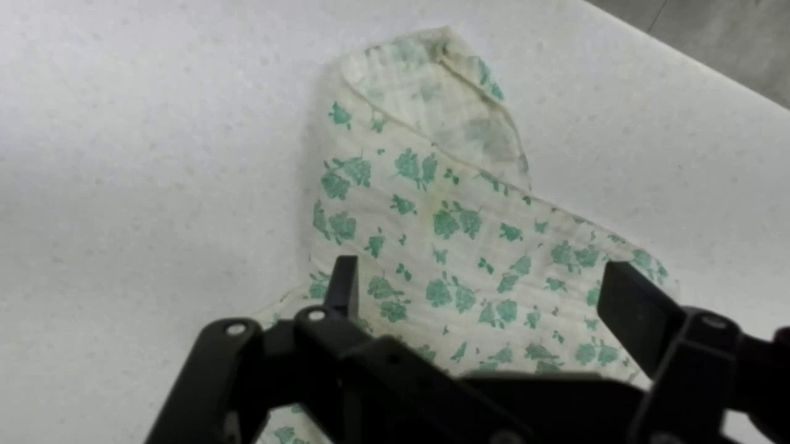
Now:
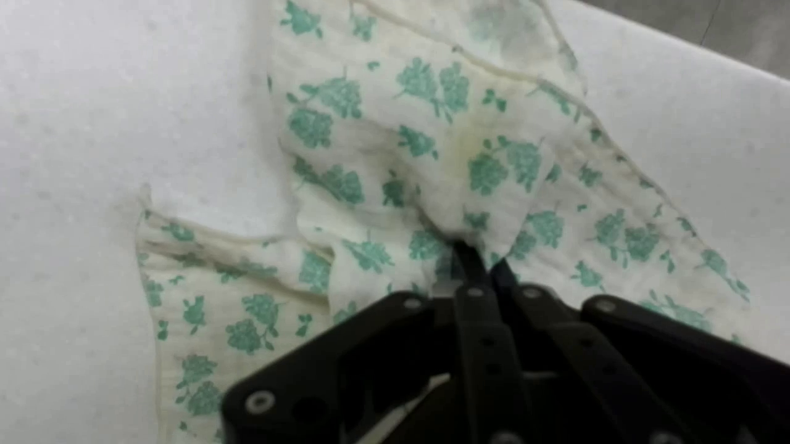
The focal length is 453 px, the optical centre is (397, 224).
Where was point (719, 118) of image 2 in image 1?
[516, 18]
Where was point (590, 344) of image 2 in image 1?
on the gripper
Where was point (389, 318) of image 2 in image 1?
on the gripper
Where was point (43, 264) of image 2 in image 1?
out of view
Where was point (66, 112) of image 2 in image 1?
out of view
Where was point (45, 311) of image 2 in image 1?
out of view
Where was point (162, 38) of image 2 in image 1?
out of view
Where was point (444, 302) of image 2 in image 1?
on the gripper
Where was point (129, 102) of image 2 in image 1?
out of view
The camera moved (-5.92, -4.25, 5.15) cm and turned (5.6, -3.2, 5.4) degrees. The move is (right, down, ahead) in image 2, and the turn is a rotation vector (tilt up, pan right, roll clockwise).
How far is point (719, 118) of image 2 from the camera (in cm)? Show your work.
Match in image 1: (516, 18)
Lens distortion: small
Without the rotation = (516, 18) rotated by (-5.6, 3.2, -5.4) degrees = (521, 56)
Disparity in x = 521 − 719 = -198 px
Pixels from centre = 521 − 397 = 124 px
Depth = (focal length × move right − pixels from centre × move ahead) ÷ disparity = (453 × (-5.92) − 124 × 5.15) ÷ (-198) = (-2681.76 − 638.6) ÷ (-198) = -3320.36 ÷ (-198) = 16.8 cm
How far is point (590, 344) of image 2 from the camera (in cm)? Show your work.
Match in image 1: it moves with the camera, so can't triangulate
Depth by eye ≈ 9.8 cm
